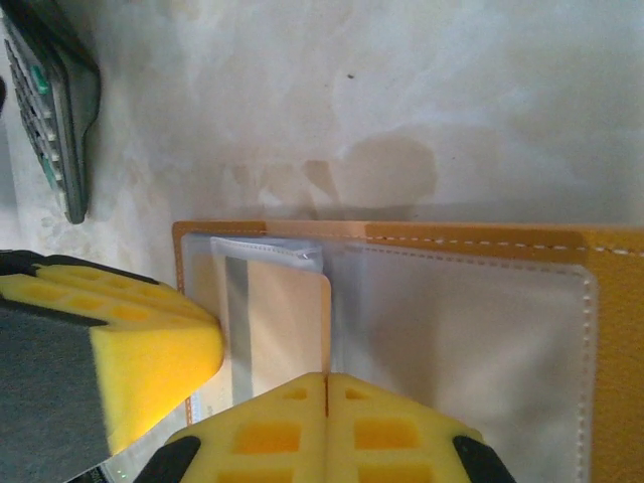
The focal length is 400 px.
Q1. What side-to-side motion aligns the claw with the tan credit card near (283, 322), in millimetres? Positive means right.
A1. -11

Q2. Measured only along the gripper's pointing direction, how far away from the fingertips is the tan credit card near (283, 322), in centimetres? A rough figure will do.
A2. 2

